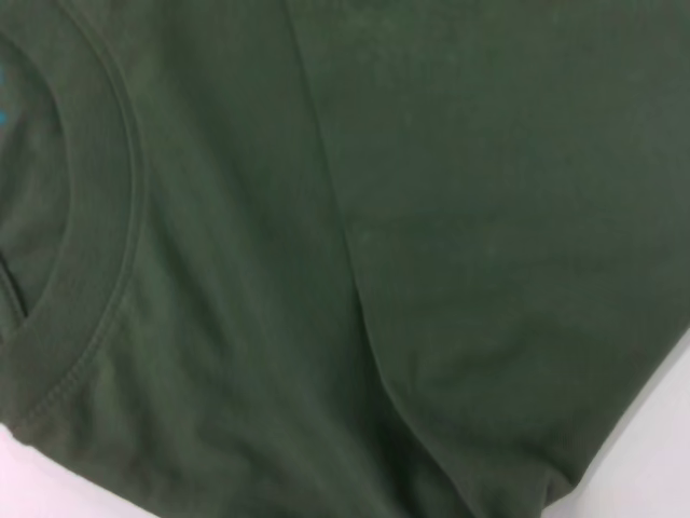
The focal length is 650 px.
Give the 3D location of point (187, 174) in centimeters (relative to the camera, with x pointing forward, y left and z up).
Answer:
(22.1, 5.5, 2.9)

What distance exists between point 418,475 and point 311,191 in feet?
0.321

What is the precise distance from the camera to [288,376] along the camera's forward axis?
21.1cm

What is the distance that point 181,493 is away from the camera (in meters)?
0.206

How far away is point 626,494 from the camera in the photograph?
0.207 meters

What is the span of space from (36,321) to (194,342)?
2.05 inches

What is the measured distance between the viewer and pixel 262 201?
0.719 feet

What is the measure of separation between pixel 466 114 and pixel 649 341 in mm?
93

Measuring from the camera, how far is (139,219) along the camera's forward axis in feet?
0.720

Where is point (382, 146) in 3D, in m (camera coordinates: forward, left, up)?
(0.220, -0.010, 0.039)

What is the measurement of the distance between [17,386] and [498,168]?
17.1cm

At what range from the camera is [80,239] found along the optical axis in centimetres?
21.9

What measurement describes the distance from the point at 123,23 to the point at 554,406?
192 millimetres

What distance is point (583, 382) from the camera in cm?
20.6

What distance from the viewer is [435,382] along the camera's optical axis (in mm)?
207

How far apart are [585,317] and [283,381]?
9.9cm

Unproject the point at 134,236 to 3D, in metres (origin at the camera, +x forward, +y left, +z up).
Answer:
(0.218, 0.072, 0.008)

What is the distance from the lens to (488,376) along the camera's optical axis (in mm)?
207
